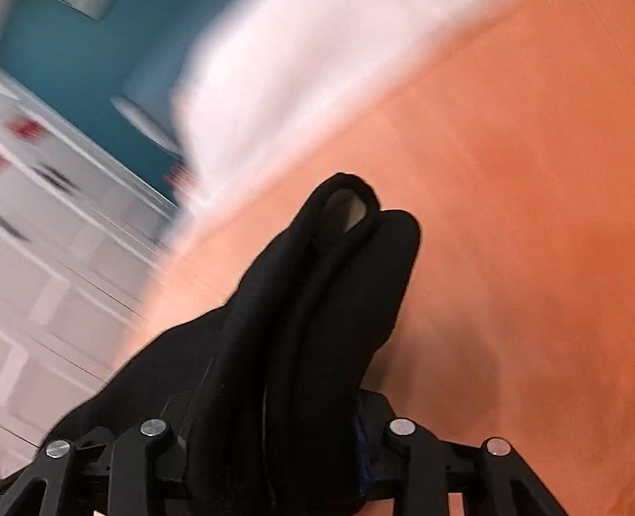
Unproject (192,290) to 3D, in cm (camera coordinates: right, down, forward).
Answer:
(-23.5, 6.1, 58.8)

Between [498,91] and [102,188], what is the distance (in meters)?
1.925

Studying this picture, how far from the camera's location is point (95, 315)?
3.983ft

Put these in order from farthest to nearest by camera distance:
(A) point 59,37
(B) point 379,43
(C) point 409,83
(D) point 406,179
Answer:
(A) point 59,37
(B) point 379,43
(C) point 409,83
(D) point 406,179

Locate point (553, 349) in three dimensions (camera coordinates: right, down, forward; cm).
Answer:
(12.6, 4.4, 13.5)

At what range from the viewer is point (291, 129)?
2.332ft

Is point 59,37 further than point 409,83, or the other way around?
point 59,37

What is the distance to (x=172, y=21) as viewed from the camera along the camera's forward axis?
1188 mm

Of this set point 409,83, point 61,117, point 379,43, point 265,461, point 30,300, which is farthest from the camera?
point 61,117

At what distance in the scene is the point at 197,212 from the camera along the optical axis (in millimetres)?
993

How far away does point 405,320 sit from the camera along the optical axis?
222 mm

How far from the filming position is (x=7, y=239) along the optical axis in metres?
0.981

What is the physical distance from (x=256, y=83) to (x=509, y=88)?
2.001 feet

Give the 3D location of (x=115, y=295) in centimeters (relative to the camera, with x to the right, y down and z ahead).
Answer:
(-95.5, 16.9, 134.2)

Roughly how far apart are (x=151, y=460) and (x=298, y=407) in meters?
0.041

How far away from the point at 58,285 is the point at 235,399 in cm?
153.7

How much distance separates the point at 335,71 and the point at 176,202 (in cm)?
163.8

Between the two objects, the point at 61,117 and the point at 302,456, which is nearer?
the point at 302,456

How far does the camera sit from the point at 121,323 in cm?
130.5

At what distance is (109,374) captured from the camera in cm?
112.8

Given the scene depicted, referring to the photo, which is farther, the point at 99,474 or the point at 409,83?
the point at 409,83

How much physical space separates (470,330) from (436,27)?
0.614 meters

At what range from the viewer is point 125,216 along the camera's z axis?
161.3 cm
